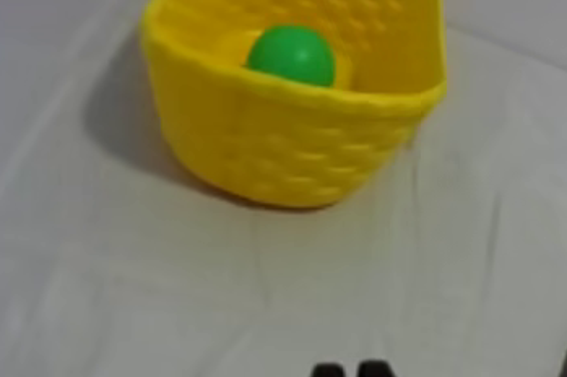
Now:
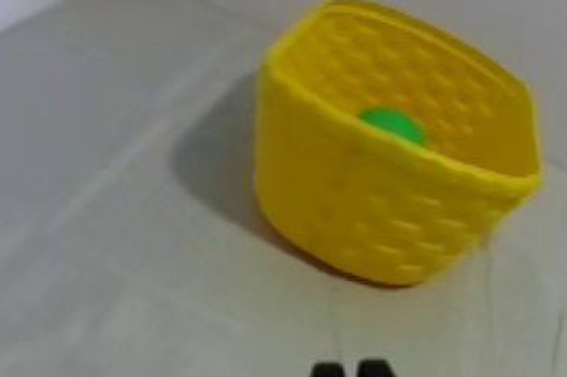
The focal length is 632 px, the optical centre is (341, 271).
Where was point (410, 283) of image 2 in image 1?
[330, 203]
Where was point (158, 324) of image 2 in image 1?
[90, 297]
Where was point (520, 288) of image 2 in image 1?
[450, 183]
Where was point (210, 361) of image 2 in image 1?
[143, 325]
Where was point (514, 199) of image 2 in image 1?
[418, 114]
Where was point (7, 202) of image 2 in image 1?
out of view
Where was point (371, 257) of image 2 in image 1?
[285, 188]
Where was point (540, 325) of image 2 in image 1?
[473, 221]
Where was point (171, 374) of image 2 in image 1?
[109, 346]
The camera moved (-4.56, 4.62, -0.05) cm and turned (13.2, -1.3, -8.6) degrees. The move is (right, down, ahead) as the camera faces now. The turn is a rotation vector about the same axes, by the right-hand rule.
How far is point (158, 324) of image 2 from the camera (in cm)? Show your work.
Same point in image 1: (90, 297)
Lens distortion: too large to triangulate
Estimated depth ≈ 36.2 cm
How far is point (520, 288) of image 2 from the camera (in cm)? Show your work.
Same point in image 1: (450, 183)
Lens distortion: small
With the camera's turn undone = (450, 183) rotated by (-13.2, 1.3, 8.6) degrees = (466, 347)
Disparity in y = 347 - 288 = 59 px
Pixels from centre = 347 - 271 = 76 px
Depth = (focal length * move down - pixels from centre * move ahead) / disparity = (632 * 4.62 - 76 * (-0.05)) / 59 = (2919.84 - (-3.8)) / 59 = 2923.64 / 59 = 49.6 cm
